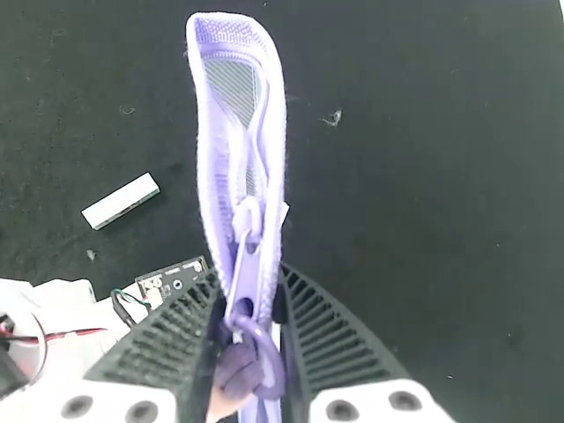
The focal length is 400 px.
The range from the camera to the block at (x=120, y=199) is 31.8 centimetres.
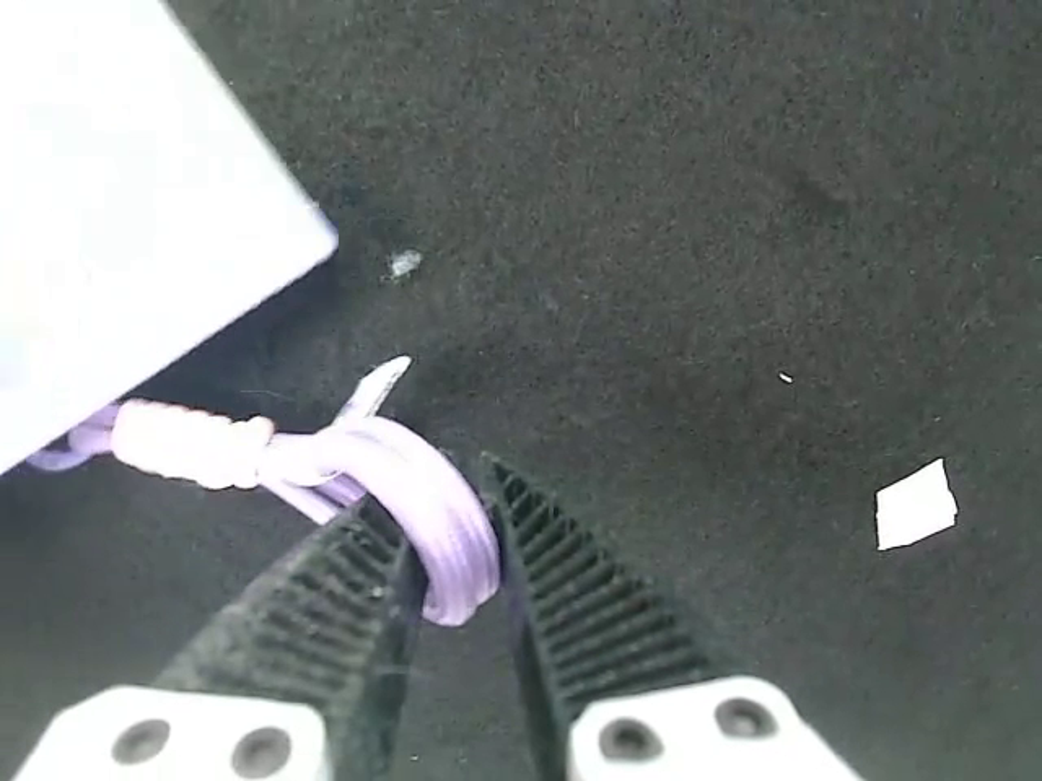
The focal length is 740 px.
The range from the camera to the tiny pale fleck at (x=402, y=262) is 18.3 centimetres.
